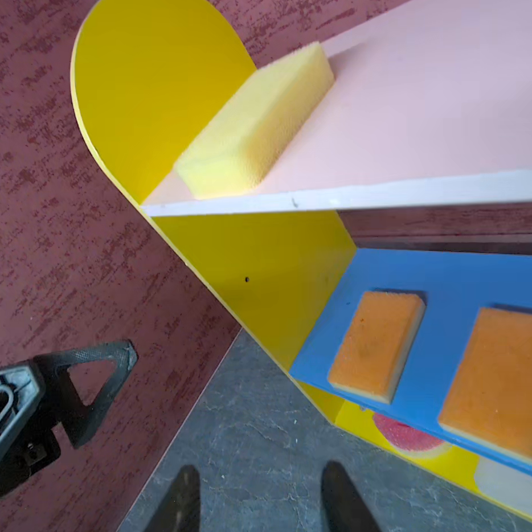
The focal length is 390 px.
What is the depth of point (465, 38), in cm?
20.0
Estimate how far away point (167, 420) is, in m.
0.800
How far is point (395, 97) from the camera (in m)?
0.202
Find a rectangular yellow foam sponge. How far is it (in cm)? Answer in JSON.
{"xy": [224, 164], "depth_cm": 22.8}
